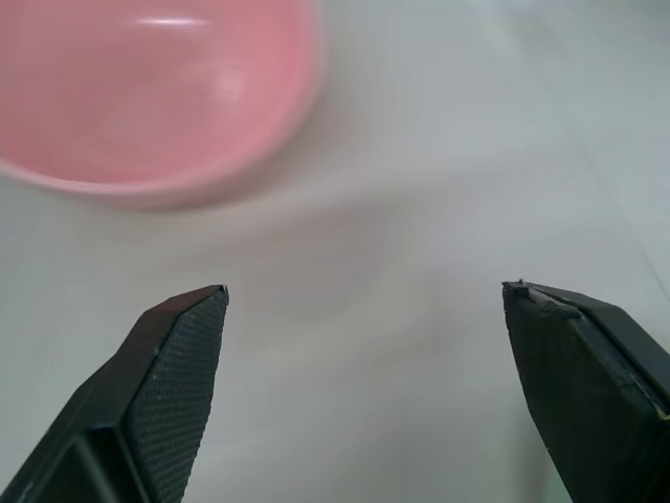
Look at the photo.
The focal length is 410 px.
which is deeper the spot at pixel column 576, row 387 or the spot at pixel column 216, row 200
Use a full sentence.
Comparing how far the spot at pixel column 576, row 387 and the spot at pixel column 216, row 200 are from the camera, the farther is the spot at pixel column 216, row 200.
At what distance from the camera does the spot at pixel column 156, row 361 appear (metres)? Use a full sentence.
By my estimate, the spot at pixel column 156, row 361 is 0.065 m from the camera.
Based on this photo, what's the distance between the spot at pixel column 627, row 477 and the spot at pixel column 545, row 313 (metres)? Use a full sentence.
Measured point to point, the spot at pixel column 627, row 477 and the spot at pixel column 545, row 313 are 0.029 m apart.
Camera distance of the spot at pixel column 627, row 477 (metres)? Use a full sentence.
The estimated depth of the spot at pixel column 627, row 477 from the camera is 0.060 m.
The spot at pixel column 559, row 384 — depth (metres)? Use a full sentence.
Looking through the camera, the spot at pixel column 559, row 384 is about 0.074 m away.
How far from the camera would you say the spot at pixel column 545, row 313 is (metres)? Use a full sentence.
The spot at pixel column 545, row 313 lies at roughly 0.079 m from the camera.
